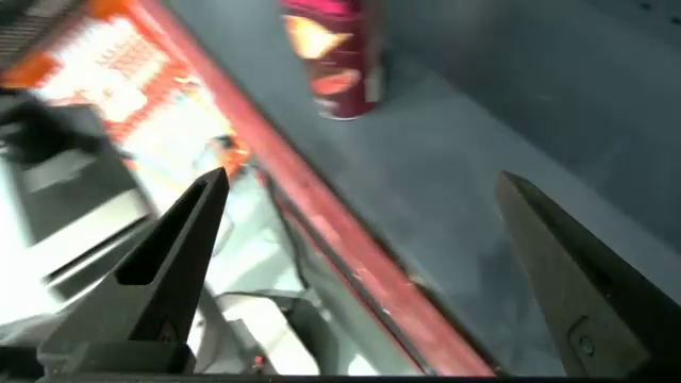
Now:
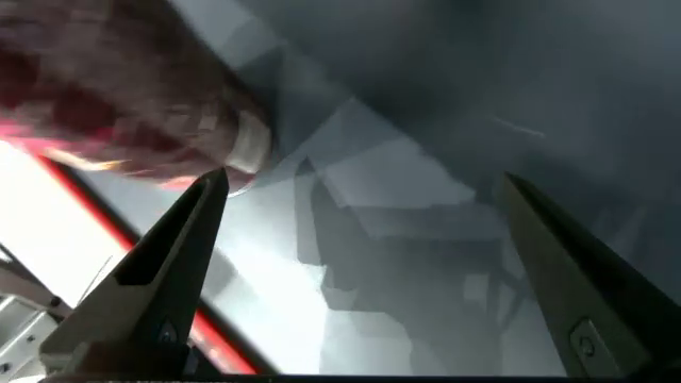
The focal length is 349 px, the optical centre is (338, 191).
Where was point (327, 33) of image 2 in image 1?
[423, 39]
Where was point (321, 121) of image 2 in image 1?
[415, 85]
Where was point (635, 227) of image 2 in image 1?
[627, 160]
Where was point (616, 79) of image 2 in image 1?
[615, 75]
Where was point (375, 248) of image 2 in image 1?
[443, 157]
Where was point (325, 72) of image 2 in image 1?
[419, 59]
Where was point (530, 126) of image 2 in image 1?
[553, 97]
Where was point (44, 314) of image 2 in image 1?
hidden
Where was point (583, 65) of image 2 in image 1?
[592, 66]
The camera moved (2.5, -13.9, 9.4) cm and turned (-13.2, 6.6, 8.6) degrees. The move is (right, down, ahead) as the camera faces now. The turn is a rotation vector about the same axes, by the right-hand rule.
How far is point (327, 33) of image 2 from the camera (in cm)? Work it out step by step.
In image 1: (423, 39)
Lens distortion: small
Without the rotation = (423, 39) rotated by (13.2, -6.6, -8.6) degrees = (358, -75)
Shift in y = -75 - 33 = -108 px
Pixels from centre = -75 - 191 = -266 px
Depth = (focal length * move down - pixels from centre * move ahead) / shift = (349 * (-13.9) - (-266) * 9.4) / (-108) = (-4851.1 - (-2500.4)) / (-108) = -2350.7 / (-108) = 21.8 cm
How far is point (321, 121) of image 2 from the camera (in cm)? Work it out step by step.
In image 1: (415, 85)
Lens distortion: small
Without the rotation = (415, 85) rotated by (13.2, -6.6, -8.6) degrees = (355, -17)
Shift in y = -17 - 121 = -138 px
Pixels from centre = -17 - 191 = -208 px
Depth = (focal length * move down - pixels from centre * move ahead) / shift = (349 * (-13.9) - (-208) * 9.4) / (-138) = (-4851.1 - (-1955.2)) / (-138) = -2895.9 / (-138) = 21.0 cm
